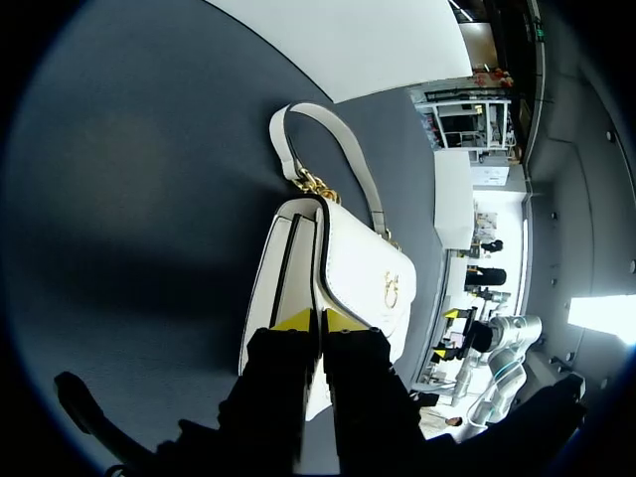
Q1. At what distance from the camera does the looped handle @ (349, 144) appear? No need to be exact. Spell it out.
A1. twenty-one centimetres

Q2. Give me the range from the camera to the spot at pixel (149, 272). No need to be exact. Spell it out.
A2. nine centimetres

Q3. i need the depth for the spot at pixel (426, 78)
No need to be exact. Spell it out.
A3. twelve centimetres

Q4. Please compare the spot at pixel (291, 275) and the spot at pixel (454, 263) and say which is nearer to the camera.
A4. the spot at pixel (291, 275)

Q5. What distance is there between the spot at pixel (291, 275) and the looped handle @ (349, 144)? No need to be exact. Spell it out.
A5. fifteen centimetres

